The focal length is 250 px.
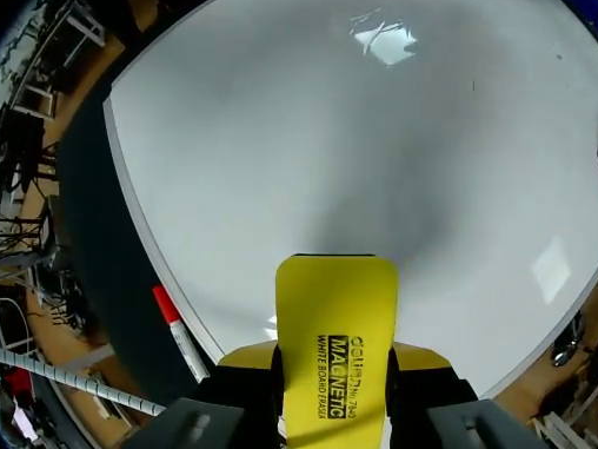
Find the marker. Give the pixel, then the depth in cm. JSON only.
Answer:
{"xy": [177, 321], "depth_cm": 20.1}

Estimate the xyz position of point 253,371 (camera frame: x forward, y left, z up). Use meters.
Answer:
(0.073, 0.017, -0.049)

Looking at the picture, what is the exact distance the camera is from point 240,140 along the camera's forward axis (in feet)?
0.648

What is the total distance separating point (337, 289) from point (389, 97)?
0.168m

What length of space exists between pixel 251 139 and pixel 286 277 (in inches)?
5.60

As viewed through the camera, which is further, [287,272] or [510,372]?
[510,372]

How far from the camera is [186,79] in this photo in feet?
0.705

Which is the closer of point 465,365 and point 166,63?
point 465,365

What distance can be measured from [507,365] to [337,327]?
215 mm

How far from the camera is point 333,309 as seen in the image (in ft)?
0.283

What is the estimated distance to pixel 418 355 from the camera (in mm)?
75

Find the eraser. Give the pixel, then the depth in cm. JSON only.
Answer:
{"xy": [339, 351], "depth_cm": 8.3}

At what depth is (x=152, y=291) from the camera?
0.211 metres

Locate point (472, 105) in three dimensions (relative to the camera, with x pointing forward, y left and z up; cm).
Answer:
(16.2, -14.8, 11.0)

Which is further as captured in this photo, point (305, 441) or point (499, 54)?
point (499, 54)

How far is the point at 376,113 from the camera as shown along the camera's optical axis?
17.8 centimetres

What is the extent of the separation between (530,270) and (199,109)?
343 millimetres

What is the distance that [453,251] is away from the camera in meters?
0.163

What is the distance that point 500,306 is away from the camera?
151 millimetres
